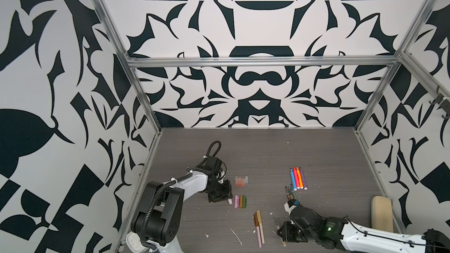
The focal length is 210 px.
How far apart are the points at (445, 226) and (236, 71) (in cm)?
100.5
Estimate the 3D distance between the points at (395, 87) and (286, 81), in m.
0.511
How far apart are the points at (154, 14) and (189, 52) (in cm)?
18.0
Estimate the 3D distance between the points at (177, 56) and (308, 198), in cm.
86.9
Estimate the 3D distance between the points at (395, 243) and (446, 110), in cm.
50.7
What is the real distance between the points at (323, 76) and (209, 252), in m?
0.935
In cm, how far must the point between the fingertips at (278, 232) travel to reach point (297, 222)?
20.1
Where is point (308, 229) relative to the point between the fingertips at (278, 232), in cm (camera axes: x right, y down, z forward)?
6.3, -8.1, -18.6
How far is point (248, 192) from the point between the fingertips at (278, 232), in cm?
23.2
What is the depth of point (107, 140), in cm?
84.5
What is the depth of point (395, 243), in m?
0.483
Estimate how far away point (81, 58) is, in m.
0.713
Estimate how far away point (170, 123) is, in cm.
125.0
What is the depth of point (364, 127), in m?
1.236
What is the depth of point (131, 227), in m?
0.488
